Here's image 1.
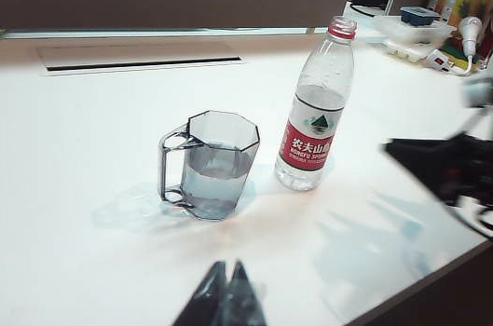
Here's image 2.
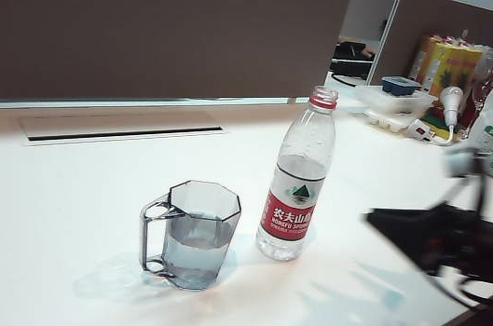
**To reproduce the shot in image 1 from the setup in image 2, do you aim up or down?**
Down.

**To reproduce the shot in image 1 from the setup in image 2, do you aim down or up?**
Down.

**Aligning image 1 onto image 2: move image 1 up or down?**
Down.

